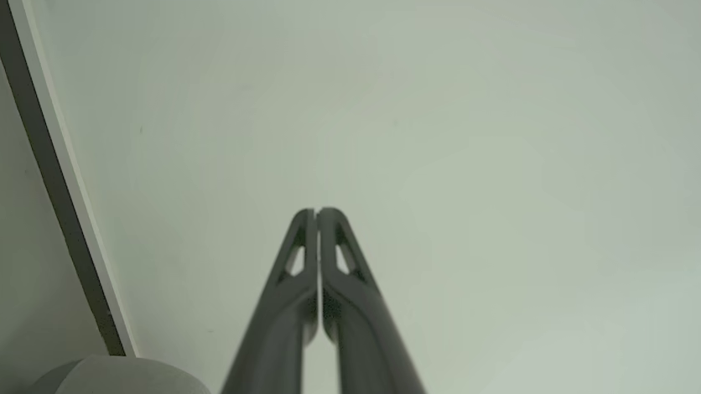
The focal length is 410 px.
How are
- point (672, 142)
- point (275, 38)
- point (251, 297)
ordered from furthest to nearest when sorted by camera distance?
point (251, 297), point (672, 142), point (275, 38)

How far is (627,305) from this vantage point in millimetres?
869

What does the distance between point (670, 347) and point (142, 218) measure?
1.144 metres

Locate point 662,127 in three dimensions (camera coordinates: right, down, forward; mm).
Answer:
(490, -109, 672)

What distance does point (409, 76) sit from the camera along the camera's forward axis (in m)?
0.621

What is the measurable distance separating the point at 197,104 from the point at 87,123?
19.2 cm

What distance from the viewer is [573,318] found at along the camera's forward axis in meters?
0.888

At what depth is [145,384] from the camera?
0.628 metres

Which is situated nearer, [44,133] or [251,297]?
[44,133]

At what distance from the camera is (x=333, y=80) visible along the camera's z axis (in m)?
0.616

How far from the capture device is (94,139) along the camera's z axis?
64.1 cm

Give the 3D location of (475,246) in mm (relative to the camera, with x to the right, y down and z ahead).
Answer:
(230, 91, 785)

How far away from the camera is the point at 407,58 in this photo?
607 millimetres

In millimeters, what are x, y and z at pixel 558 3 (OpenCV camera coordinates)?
(286, -267, 578)

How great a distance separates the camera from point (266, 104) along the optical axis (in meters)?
0.629

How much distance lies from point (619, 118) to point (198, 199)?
2.299ft

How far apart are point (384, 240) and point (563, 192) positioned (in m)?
0.316

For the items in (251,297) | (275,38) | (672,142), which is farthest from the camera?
(251,297)

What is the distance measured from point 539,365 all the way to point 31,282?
1052mm

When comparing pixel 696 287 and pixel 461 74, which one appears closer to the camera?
pixel 461 74

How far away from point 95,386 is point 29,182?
1.177 feet

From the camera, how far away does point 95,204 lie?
706mm
